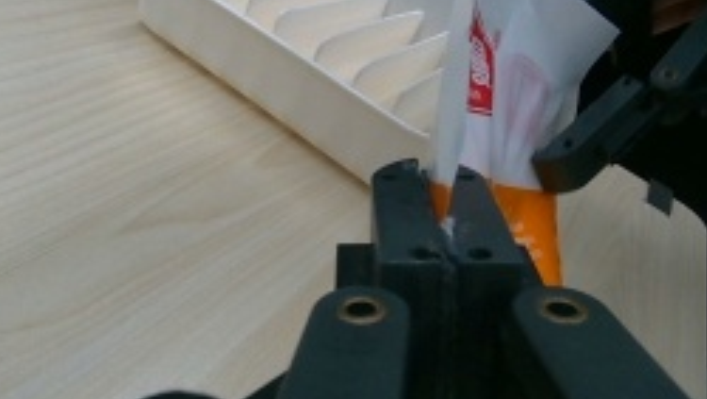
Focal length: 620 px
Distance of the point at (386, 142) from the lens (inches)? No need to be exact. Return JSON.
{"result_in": 12}
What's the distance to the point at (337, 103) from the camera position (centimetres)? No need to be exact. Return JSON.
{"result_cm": 32}
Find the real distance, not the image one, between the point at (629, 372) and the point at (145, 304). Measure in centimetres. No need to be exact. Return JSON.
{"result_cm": 20}
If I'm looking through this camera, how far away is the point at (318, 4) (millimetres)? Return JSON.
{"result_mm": 352}
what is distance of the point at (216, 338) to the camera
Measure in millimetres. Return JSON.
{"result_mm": 233}
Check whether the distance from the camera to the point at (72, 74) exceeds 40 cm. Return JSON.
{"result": false}
